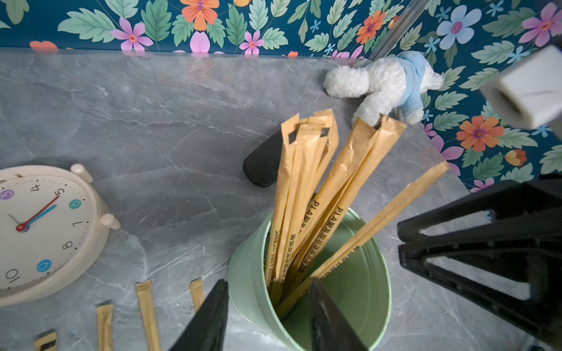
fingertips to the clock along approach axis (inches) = 3.9
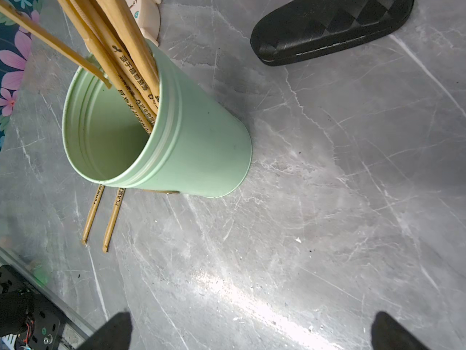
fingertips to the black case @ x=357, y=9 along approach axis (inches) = 8.6
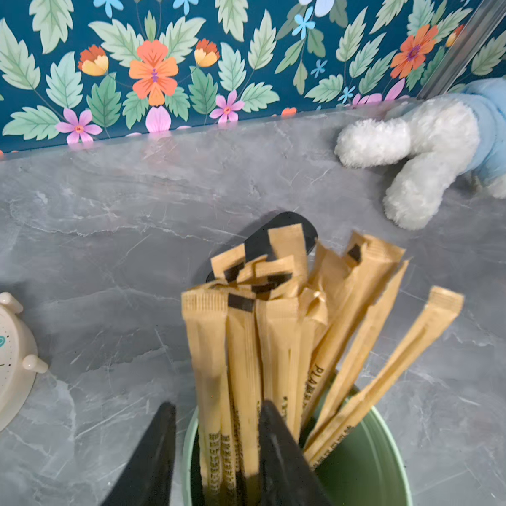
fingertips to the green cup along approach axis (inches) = 0.8
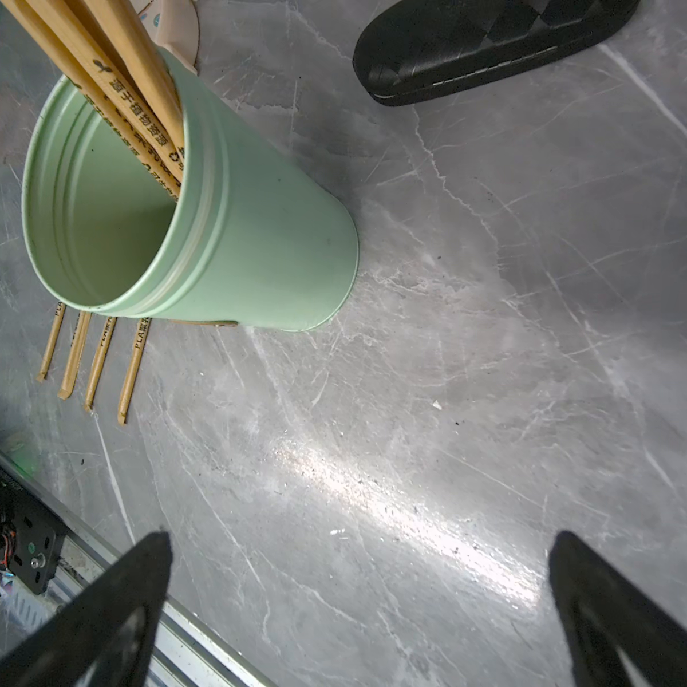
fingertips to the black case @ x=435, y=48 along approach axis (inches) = 8.3
